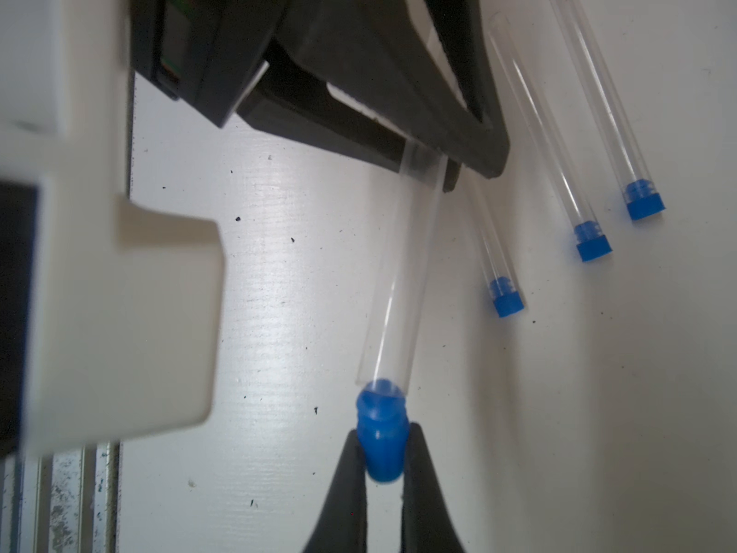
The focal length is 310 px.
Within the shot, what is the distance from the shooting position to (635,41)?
0.633 ft

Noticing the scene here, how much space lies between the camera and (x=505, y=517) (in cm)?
18.6

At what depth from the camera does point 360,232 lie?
7.92 inches

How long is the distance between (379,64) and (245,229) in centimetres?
16.6

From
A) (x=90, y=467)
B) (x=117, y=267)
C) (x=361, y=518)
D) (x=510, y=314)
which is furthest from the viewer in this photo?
(x=90, y=467)

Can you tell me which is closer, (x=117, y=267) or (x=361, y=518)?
(x=117, y=267)

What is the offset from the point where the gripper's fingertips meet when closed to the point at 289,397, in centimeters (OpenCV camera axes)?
(-5.3, 2.2, 10.4)

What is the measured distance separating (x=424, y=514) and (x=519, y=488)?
0.535 feet

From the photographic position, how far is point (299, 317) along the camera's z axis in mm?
202

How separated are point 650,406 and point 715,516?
0.221 ft

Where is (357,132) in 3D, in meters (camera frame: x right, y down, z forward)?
(-0.003, -0.044, 0.100)

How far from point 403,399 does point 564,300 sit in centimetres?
15.1

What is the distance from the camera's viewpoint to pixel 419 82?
70 mm

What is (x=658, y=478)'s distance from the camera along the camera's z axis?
18.1 cm

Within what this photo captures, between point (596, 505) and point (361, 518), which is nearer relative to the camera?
point (361, 518)

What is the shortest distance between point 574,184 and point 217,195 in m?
0.232

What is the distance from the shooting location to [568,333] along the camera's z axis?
188 millimetres

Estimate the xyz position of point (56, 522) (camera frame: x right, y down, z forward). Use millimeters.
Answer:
(-199, 146, 206)

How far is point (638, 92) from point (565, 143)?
56mm

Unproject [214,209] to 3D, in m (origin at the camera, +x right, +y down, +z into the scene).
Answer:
(-0.103, -0.042, 0.209)

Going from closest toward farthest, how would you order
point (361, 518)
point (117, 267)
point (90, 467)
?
1. point (117, 267)
2. point (361, 518)
3. point (90, 467)

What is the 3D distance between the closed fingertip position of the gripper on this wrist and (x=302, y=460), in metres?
0.125

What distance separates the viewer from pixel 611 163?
0.191 m

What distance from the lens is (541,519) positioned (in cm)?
18.5

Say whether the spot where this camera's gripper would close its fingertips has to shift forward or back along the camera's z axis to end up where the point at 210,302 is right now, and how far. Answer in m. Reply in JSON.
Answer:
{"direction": "back", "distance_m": 0.048}

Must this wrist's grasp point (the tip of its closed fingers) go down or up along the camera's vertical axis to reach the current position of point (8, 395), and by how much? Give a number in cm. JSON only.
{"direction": "up", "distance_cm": 3.6}
